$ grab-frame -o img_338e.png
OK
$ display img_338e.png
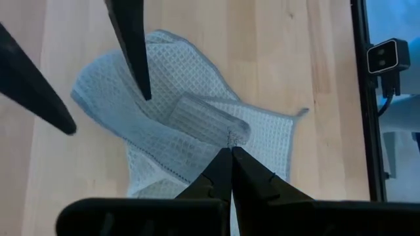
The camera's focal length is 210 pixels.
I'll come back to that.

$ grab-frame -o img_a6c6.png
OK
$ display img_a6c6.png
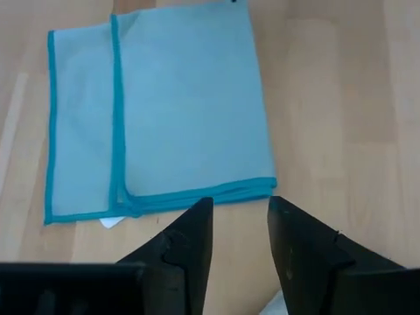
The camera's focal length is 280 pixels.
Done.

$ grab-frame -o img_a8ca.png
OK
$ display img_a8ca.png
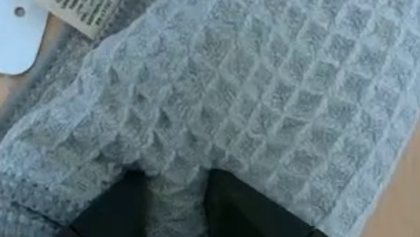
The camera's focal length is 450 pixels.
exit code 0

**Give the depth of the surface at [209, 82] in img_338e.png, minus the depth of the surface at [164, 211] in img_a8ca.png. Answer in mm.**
191 mm.

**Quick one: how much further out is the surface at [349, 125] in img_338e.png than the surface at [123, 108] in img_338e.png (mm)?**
93 mm.

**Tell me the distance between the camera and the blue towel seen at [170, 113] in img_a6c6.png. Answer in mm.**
276 mm.

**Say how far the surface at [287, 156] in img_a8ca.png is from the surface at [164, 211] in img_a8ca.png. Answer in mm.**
32 mm.

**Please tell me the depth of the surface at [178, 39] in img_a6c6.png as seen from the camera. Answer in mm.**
298 mm.

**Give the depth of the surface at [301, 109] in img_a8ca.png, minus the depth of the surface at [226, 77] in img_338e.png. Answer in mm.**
-193 mm.

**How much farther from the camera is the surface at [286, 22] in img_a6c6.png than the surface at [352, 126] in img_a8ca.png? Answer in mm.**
176 mm.

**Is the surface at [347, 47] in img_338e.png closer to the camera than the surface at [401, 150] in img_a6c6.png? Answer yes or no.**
No.

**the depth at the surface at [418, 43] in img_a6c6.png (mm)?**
269 mm.

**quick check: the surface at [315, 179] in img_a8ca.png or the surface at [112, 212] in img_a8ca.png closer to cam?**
The surface at [112, 212] in img_a8ca.png.

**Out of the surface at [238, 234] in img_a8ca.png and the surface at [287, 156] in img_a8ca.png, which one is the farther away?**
The surface at [287, 156] in img_a8ca.png.

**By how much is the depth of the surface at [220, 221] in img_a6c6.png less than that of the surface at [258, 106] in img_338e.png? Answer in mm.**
63 mm.

